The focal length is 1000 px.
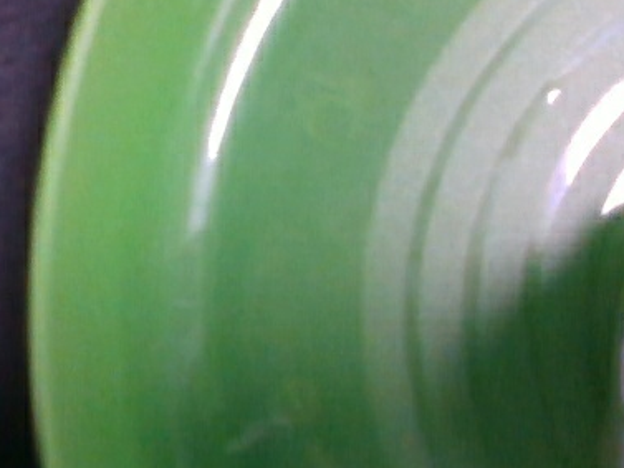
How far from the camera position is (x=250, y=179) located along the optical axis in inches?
4.80

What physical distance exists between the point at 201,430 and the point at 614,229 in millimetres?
56

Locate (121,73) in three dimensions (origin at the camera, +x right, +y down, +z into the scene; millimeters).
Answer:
(-20, -17, 107)

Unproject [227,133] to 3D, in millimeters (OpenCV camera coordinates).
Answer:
(-10, -12, 121)

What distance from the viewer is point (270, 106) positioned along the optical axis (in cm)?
12.2

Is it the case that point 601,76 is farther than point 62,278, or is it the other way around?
point 601,76

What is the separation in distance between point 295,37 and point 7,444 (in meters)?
0.061

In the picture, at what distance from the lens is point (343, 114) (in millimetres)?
123

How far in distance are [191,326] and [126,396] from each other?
1.2 cm

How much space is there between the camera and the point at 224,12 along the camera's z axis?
0.384 ft

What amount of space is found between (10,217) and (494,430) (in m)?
0.065

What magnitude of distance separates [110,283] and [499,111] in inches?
2.02

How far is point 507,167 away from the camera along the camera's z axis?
0.124m

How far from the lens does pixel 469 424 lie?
0.405ft

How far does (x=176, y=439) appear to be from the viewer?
11.7 centimetres

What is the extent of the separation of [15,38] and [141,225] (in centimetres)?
3.0

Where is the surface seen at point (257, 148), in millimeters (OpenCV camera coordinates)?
(-7, -10, 122)

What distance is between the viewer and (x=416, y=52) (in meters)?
0.124

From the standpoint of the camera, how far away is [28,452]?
0.122 meters
